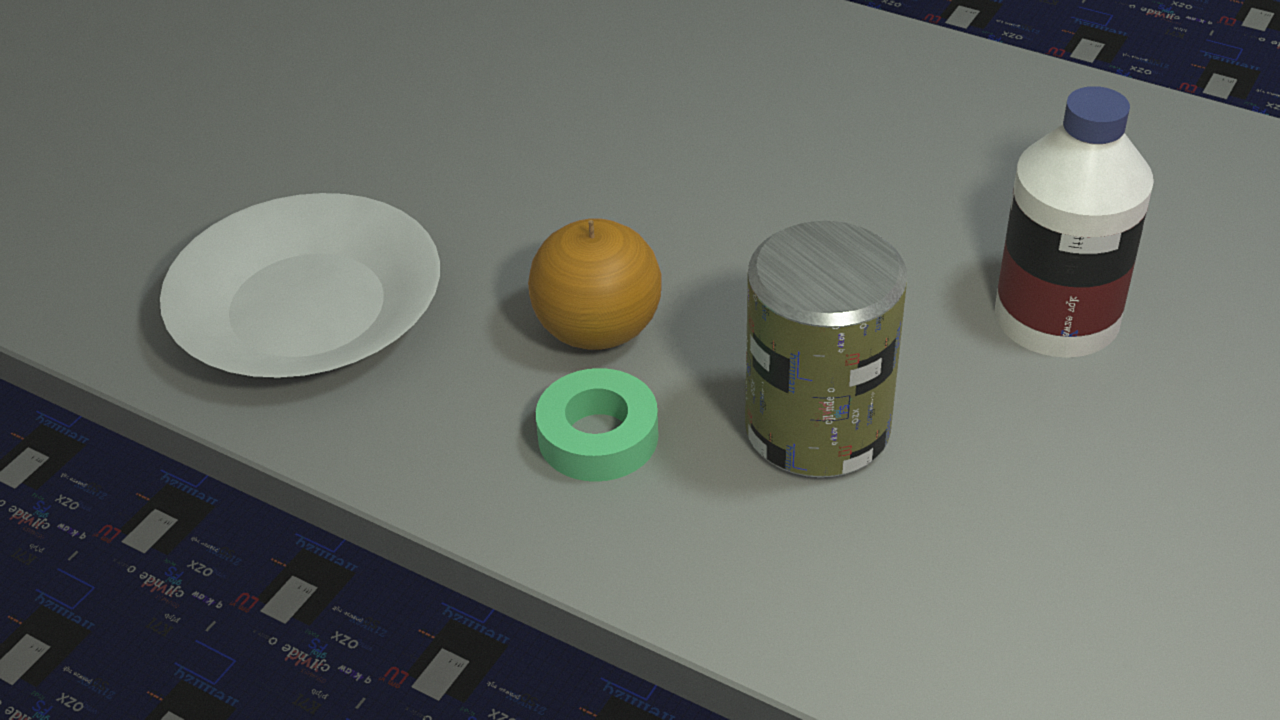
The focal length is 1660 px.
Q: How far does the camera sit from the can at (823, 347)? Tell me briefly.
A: Maybe 75.7 centimeters.
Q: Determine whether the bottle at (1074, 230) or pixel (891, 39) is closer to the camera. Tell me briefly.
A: That would be the bottle at (1074, 230).
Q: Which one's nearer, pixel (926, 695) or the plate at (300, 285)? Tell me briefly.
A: The closer one is pixel (926, 695).
